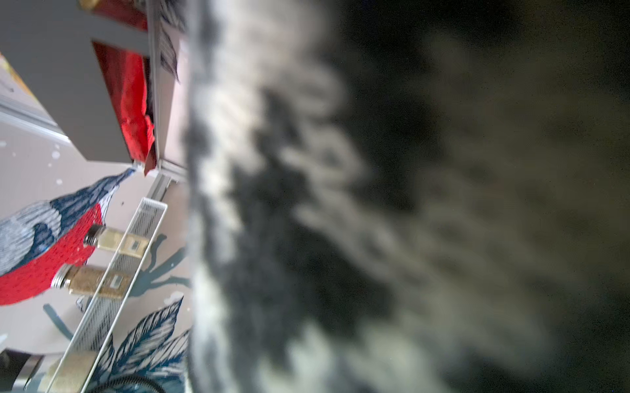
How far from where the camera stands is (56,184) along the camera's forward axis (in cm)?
46.2

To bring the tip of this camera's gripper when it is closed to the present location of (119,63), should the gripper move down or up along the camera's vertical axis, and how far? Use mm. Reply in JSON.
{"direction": "up", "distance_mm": 113}

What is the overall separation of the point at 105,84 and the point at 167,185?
53.0cm

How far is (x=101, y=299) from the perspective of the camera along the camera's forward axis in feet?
1.488

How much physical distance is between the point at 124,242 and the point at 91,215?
0.320 feet

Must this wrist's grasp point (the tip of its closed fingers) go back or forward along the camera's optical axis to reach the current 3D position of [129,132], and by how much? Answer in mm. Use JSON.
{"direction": "forward", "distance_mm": 68}

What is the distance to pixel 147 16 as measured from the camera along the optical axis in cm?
9.6

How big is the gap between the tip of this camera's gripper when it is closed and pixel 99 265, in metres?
0.595

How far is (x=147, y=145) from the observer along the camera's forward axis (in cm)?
18.3

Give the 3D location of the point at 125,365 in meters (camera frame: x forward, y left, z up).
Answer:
(0.485, 0.414, -0.350)

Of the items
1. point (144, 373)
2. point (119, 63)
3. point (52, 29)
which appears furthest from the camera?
point (144, 373)

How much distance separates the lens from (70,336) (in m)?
0.439

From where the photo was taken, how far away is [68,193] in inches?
18.48

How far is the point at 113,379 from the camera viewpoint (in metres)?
0.469

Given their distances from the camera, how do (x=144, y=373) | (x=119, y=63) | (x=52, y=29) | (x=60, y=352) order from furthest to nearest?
(x=144, y=373), (x=60, y=352), (x=119, y=63), (x=52, y=29)

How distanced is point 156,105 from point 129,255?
0.472 metres

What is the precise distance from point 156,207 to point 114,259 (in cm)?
12.5

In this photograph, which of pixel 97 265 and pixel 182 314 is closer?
pixel 97 265

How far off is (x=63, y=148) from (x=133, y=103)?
552mm

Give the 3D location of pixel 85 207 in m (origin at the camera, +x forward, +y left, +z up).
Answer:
(0.478, 0.495, -0.025)

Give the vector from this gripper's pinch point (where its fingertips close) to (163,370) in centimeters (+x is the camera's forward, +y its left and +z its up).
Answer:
(43.2, 35.9, -34.0)

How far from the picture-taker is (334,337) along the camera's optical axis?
0.164ft

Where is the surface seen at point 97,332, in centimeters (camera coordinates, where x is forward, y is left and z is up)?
(45.2, 44.3, -26.2)

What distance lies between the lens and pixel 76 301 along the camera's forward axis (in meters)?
0.454

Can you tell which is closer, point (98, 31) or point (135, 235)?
point (98, 31)

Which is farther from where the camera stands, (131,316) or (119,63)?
(131,316)

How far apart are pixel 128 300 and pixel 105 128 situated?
1.699 feet
